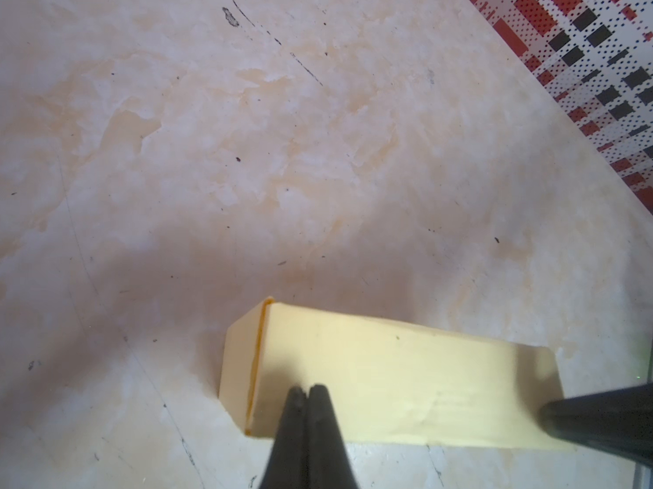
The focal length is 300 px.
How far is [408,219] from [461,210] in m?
0.07

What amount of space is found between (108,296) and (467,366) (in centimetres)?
19.5

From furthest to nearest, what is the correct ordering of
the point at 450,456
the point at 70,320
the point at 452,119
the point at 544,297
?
the point at 452,119, the point at 544,297, the point at 450,456, the point at 70,320

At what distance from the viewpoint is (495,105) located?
0.40m

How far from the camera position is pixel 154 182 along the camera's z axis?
19.8cm

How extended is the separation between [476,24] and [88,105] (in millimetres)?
502

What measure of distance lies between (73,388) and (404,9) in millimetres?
480

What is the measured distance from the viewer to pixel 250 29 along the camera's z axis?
0.27 m

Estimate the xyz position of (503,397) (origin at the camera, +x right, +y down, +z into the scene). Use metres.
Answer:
(0.076, 0.062, 0.136)

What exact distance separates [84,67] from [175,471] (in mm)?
256

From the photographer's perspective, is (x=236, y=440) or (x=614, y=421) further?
(x=236, y=440)

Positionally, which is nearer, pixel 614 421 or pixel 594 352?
pixel 614 421

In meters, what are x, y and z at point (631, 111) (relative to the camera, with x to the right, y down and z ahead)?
(0.464, -0.192, 0.481)

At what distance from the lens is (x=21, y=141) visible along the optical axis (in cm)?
17.1

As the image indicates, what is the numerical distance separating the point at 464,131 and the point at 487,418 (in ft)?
1.02

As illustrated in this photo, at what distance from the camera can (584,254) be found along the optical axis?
0.38 metres

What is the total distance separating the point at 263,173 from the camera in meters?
0.23

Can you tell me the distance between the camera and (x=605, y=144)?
20.63 inches

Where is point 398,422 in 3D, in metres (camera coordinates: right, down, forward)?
(0.026, 0.061, 0.114)

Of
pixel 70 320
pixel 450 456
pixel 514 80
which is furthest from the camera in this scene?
pixel 514 80

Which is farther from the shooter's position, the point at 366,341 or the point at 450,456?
the point at 450,456

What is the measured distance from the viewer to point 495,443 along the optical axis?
0.13 meters

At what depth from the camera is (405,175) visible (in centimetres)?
29.6
